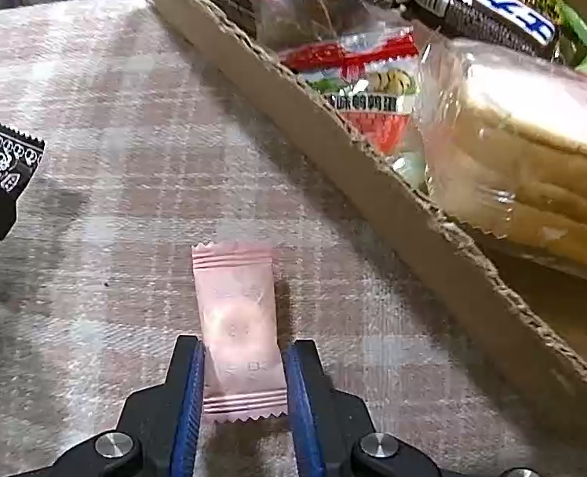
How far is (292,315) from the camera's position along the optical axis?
15.0cm

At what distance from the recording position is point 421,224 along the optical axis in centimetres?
10.4

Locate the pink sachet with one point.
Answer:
(237,316)

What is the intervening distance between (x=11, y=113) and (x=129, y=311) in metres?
0.108

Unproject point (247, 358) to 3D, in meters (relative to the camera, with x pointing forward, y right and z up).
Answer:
(0.118, -0.011, -0.030)

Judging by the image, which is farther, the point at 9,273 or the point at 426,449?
the point at 9,273

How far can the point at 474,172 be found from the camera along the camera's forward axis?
9.5 centimetres

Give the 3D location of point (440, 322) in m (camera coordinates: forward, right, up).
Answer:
(0.148, 0.047, -0.027)

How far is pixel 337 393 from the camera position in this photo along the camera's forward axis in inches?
3.83

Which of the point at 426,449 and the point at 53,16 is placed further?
the point at 53,16

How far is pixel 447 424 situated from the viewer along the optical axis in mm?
137

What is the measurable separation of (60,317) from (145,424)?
0.086m

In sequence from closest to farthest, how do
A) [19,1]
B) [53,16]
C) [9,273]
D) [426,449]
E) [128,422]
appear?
[128,422] < [426,449] < [9,273] < [53,16] < [19,1]

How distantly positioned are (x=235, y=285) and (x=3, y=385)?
9.5 cm

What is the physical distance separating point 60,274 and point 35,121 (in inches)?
2.77

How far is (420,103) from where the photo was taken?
0.142 m

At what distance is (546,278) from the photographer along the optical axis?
5.79 inches

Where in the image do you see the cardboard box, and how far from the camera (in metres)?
[468,244], 0.090 metres

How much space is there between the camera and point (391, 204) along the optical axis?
0.370 ft
